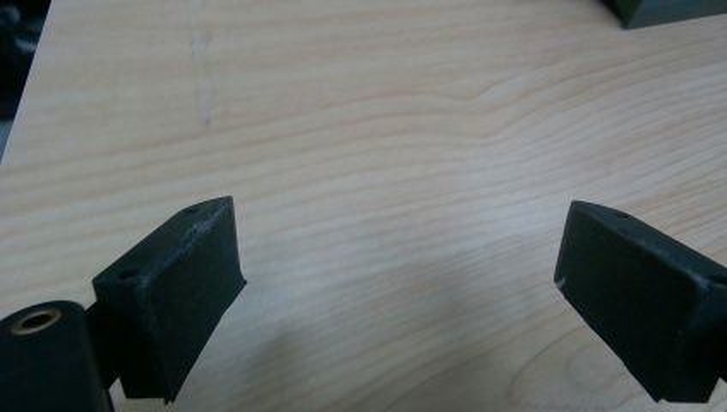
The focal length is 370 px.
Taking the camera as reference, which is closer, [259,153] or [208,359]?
[208,359]

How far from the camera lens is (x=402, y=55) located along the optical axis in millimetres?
193

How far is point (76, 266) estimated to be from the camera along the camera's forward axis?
0.12 metres

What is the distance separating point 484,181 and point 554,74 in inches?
3.35

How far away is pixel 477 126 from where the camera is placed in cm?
16.5

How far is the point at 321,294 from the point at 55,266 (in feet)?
0.30

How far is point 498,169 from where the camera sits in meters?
0.15

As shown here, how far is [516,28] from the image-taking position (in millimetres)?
211

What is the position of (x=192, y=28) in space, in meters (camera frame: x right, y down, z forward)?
(-0.094, -0.098, 0.203)

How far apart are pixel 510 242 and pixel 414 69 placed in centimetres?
10.2

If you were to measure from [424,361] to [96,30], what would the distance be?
23.4 cm

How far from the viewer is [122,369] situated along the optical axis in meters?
0.06

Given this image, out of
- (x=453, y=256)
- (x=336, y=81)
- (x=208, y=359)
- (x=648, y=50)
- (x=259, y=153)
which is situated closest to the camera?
(x=208, y=359)

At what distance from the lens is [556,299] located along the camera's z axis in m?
0.12

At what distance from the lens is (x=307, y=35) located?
202mm

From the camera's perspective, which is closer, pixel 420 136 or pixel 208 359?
pixel 208 359

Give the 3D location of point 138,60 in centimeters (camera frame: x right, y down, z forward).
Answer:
(-11.4, -7.3, 18.6)
